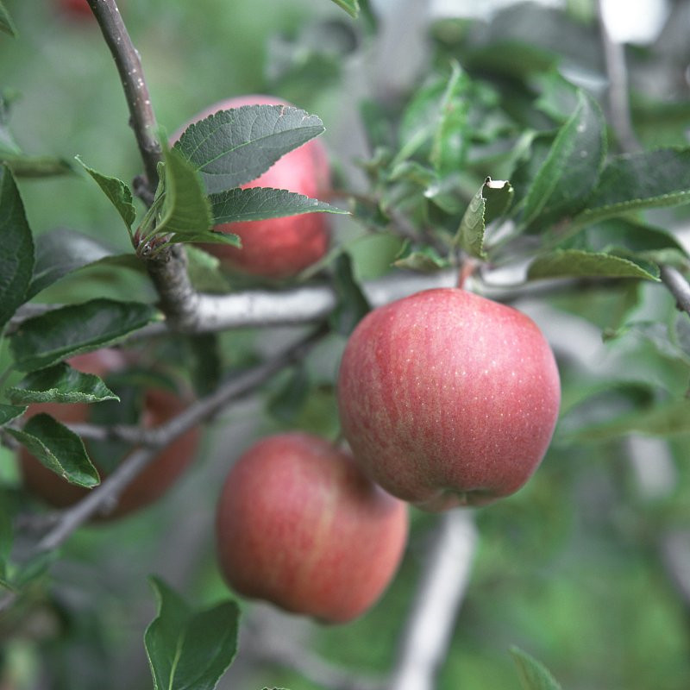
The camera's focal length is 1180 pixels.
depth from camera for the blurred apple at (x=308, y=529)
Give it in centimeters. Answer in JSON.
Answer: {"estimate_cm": 46.7}
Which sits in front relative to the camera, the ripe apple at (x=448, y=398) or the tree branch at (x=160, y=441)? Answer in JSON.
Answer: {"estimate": "ripe apple"}
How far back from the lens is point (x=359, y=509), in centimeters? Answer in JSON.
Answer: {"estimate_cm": 47.3}
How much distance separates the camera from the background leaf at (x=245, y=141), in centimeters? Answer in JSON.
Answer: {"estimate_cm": 38.4}
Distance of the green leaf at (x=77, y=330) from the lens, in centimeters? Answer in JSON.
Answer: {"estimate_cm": 43.0}
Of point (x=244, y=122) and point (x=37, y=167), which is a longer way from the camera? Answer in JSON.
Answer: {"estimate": "point (x=37, y=167)"}
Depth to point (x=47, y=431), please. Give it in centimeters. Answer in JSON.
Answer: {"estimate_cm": 40.4}
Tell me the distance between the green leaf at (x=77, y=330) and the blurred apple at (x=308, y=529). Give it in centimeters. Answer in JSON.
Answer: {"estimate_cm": 12.0}
